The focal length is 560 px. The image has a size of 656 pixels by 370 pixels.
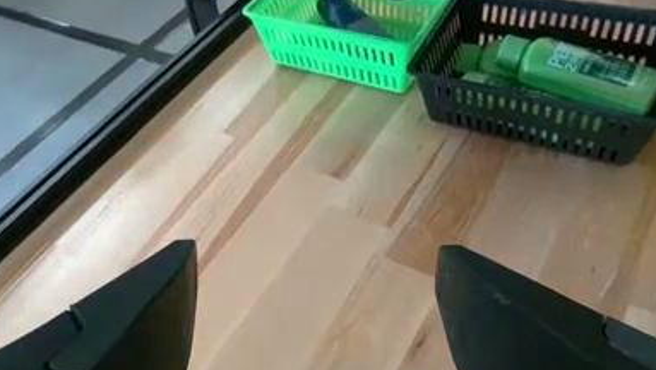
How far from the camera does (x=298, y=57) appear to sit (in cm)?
46.2

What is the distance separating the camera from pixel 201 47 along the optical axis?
0.497m

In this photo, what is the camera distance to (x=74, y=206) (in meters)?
0.401

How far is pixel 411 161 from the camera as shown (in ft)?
1.296

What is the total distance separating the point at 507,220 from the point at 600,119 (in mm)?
79

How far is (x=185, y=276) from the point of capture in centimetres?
9.3

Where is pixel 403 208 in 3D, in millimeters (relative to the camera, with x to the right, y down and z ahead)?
(48, 15, 368)

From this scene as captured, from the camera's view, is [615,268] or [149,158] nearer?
[615,268]

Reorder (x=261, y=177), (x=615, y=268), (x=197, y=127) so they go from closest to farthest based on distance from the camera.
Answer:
1. (x=615, y=268)
2. (x=261, y=177)
3. (x=197, y=127)

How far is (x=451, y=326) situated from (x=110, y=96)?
79.94 inches

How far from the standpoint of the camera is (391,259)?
0.342m

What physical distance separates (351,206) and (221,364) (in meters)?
0.132

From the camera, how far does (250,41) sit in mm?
521

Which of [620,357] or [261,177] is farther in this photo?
[261,177]

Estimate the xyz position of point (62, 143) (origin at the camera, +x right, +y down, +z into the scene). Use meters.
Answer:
(-0.894, -0.141, 1.781)

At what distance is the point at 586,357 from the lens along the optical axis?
6.8 cm

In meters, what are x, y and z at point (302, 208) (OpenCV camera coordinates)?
(-0.018, 0.016, 0.377)

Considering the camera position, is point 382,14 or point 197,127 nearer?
point 197,127

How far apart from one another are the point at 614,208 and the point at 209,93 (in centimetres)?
31.5

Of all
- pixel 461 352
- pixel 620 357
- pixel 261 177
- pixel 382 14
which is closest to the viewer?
pixel 620 357

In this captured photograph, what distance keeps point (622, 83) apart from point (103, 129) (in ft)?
1.216

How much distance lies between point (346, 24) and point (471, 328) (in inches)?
16.46

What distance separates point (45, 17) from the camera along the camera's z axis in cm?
242.1
